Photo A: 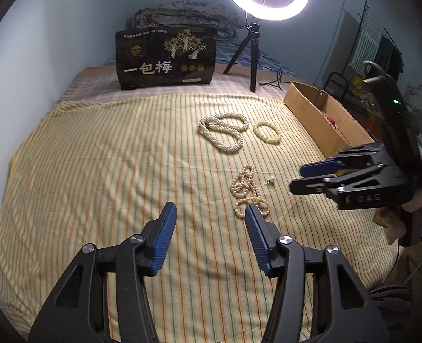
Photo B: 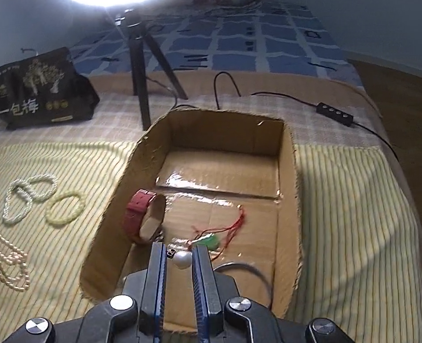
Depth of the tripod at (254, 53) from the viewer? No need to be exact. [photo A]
36 centimetres

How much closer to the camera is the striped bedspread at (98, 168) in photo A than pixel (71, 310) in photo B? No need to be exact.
4 centimetres

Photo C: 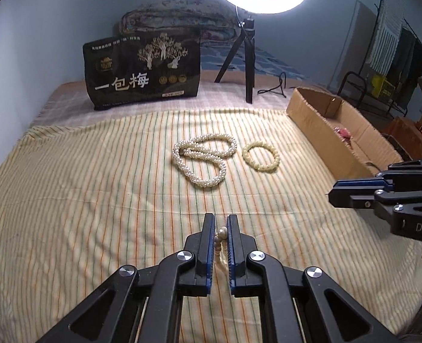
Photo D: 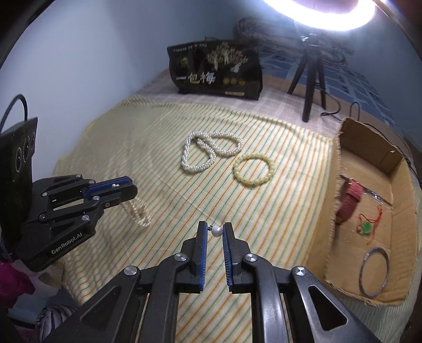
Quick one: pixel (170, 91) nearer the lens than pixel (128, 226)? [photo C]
no

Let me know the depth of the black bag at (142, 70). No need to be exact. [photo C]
31 centimetres

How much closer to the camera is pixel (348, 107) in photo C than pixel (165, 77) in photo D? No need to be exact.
17 centimetres

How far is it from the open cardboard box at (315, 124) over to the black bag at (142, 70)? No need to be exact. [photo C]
34 centimetres

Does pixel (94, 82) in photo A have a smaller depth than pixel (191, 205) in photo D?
no

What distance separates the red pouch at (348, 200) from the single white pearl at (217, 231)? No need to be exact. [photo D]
14 centimetres

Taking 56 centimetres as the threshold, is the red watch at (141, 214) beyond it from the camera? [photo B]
no

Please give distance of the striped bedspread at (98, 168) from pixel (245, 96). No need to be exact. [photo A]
33 centimetres

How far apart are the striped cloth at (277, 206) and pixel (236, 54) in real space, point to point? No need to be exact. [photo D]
33 centimetres

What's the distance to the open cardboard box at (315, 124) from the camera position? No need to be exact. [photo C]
27 centimetres

